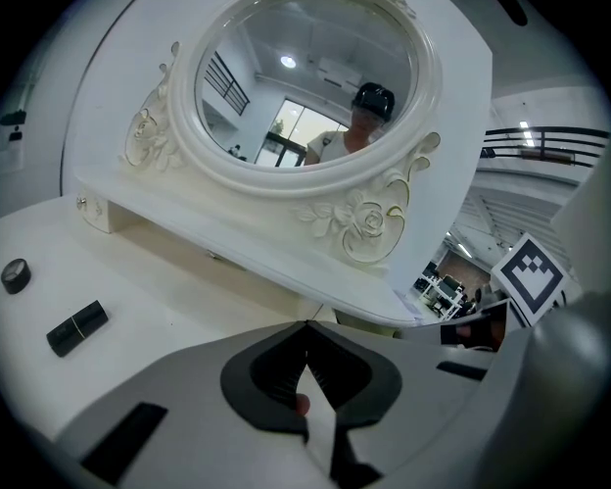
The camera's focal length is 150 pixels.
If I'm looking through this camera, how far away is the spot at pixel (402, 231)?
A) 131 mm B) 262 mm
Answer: B
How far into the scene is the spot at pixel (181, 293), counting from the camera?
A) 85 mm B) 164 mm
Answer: B
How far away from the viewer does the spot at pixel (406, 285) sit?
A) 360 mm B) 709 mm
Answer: A
